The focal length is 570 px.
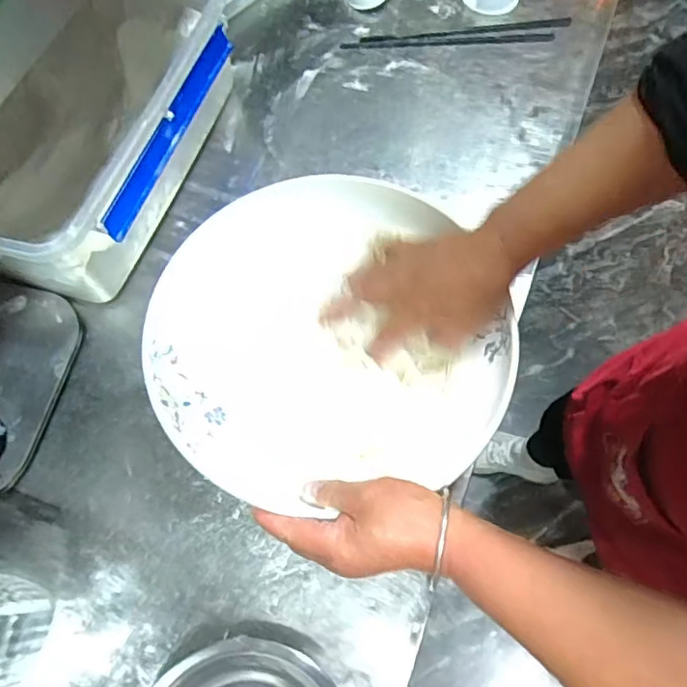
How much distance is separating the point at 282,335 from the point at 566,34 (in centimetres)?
52.7

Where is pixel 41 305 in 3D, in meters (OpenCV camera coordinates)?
(-0.297, -0.037, 0.561)

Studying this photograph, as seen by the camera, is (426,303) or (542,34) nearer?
(426,303)

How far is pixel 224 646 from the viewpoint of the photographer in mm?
430

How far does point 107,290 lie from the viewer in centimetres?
57.3

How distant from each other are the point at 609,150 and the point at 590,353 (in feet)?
3.416

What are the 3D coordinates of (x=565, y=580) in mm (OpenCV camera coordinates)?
(133, 142, 341)

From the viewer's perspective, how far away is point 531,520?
4.046 ft

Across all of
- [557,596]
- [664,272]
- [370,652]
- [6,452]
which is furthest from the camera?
[664,272]

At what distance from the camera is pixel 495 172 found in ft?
2.064

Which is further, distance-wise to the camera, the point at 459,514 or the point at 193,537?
the point at 193,537

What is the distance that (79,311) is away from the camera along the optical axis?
0.579 meters

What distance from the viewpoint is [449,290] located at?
1.502 ft

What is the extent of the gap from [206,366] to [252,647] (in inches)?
9.00

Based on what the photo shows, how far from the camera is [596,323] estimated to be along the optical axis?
1383mm

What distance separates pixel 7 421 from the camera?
518 mm

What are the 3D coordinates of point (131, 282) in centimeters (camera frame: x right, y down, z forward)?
(-22.1, -6.4, 59.4)

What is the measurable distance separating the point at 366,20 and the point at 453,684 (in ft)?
3.790

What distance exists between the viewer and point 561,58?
27.23 inches

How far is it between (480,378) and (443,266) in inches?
4.09

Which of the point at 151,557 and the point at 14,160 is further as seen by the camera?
the point at 14,160

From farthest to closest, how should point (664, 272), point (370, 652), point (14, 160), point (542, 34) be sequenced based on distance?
point (664, 272), point (542, 34), point (14, 160), point (370, 652)

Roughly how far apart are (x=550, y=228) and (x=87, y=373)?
43.8 centimetres
